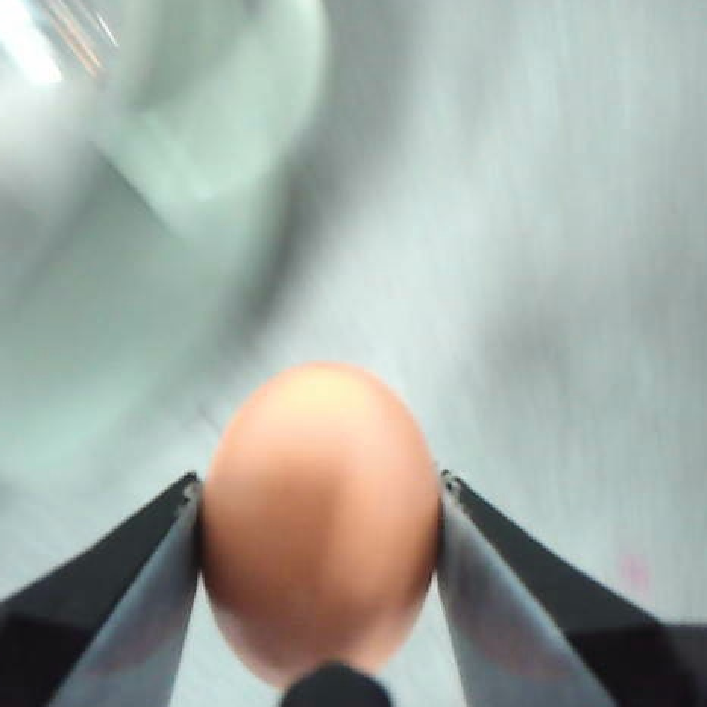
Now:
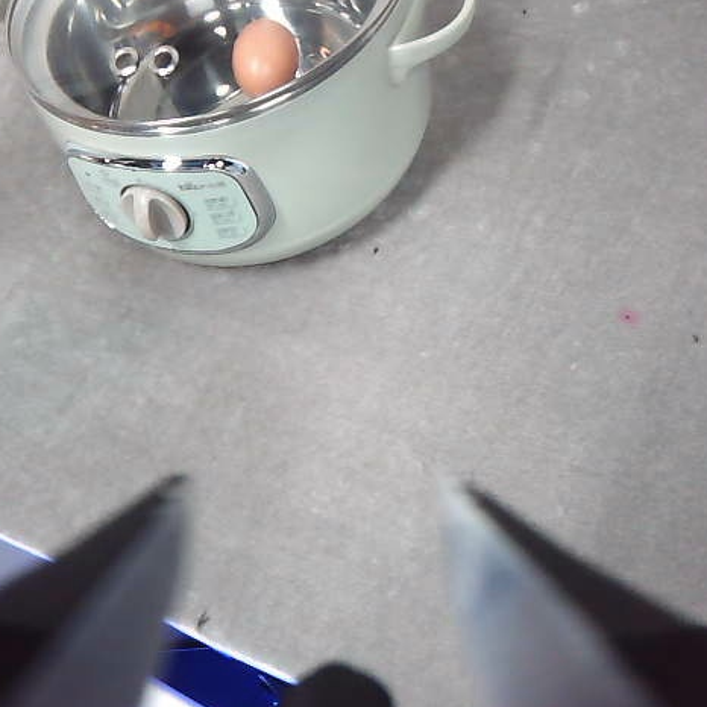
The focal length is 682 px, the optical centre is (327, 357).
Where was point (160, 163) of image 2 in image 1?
out of view
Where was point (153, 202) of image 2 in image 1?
out of view
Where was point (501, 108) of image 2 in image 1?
[423, 128]
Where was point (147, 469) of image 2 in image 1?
out of view
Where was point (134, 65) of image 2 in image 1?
out of view
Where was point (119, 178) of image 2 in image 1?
out of view
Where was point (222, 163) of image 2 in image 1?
out of view
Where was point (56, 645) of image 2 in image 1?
on the gripper
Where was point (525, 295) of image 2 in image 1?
hidden
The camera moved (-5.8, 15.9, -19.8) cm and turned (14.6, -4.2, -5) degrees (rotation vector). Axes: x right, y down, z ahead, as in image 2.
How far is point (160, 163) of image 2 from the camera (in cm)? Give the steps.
Same point in image 1: out of view, so can't triangulate
Depth by eye: about 35.6 cm
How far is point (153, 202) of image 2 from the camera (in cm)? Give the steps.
Same point in image 1: out of view, so can't triangulate
Depth by eye: about 37.2 cm
